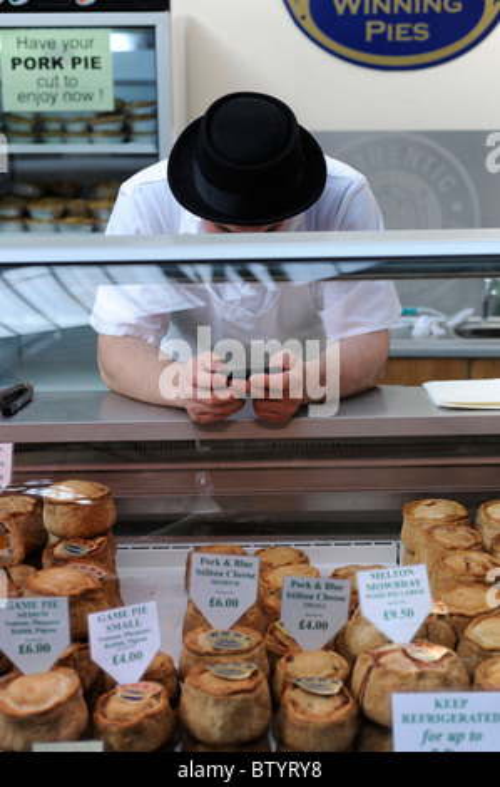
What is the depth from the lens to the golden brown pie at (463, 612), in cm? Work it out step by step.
Edge pixels: (438, 598), (499, 598)
Physical size parallel to the image plane ≈ 8.6 cm
Apparent size = 499 - 438 = 61 px
Focal length ≈ 780 px
Depth = focal length × physical size / apparent size = 780 × 8.6 / 61 = 110.0 cm
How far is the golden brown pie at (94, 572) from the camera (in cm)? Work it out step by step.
Edge pixels: (73, 560), (121, 606)
Physical size parallel to the image plane ≈ 9.7 cm
Apparent size = √((121 - 73)² + (606 - 560)²) = 66 px
Depth = focal length × physical size / apparent size = 780 × 9.7 / 66 = 114.6 cm
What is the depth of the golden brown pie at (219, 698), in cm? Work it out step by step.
Edge pixels: (178, 704), (271, 704)
Physical size parallel to the image plane ≈ 10.9 cm
Apparent size = 271 - 178 = 93 px
Depth = focal length × physical size / apparent size = 780 × 10.9 / 93 = 91.4 cm
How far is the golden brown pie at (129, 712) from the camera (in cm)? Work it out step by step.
Edge pixels: (92, 716), (174, 716)
Physical size parallel to the image plane ≈ 9.5 cm
Apparent size = 174 - 92 = 82 px
Depth = focal length × physical size / apparent size = 780 × 9.5 / 82 = 90.4 cm
